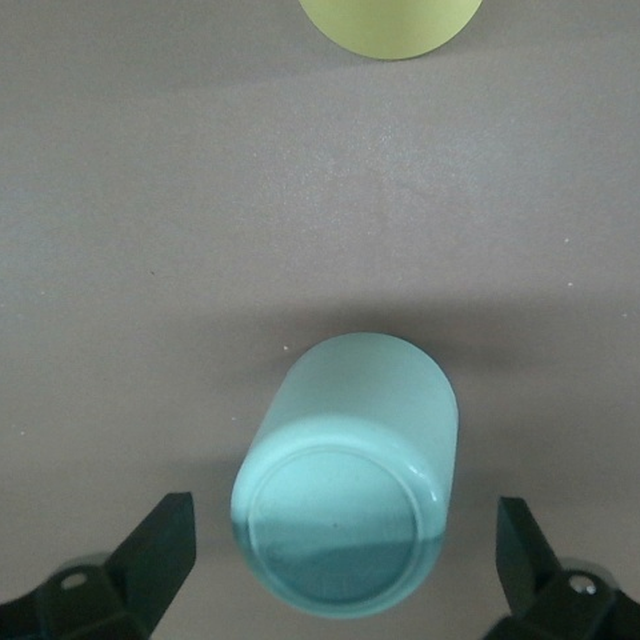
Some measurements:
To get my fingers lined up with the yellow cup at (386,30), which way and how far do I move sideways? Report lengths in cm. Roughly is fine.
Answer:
Approximately 1 centimeter right.
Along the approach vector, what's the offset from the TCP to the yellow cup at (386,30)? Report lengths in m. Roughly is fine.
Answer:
Estimated 0.03 meters.
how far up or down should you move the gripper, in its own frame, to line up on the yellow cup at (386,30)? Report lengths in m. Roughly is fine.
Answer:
The gripper should go 0.16 meters up.
